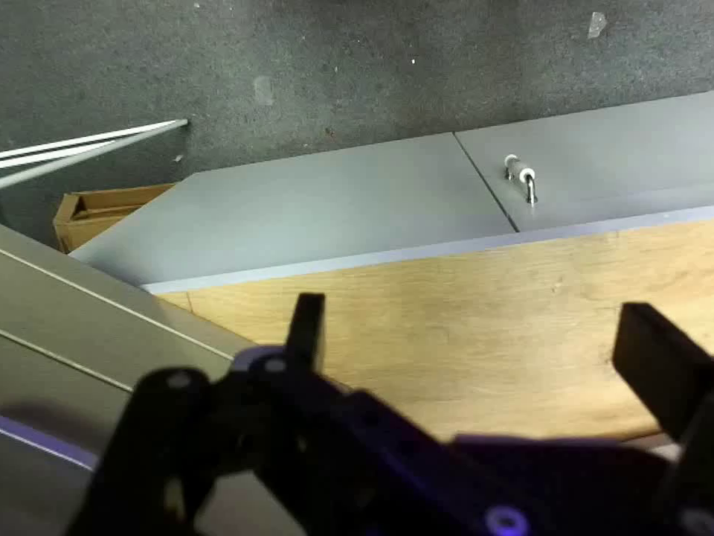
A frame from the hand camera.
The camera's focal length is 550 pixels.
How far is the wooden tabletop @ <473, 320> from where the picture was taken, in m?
About 0.584 metres

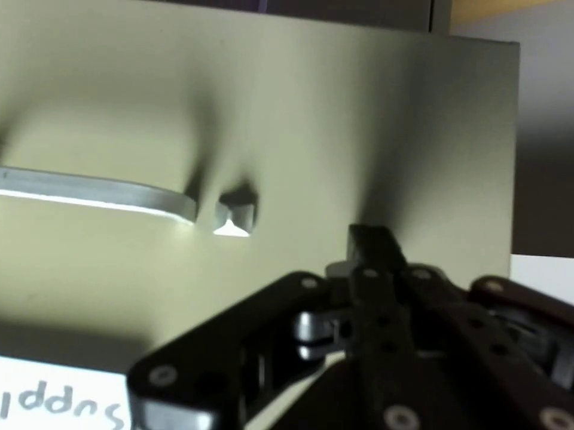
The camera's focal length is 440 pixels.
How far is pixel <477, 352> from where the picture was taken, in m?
About 0.088 metres

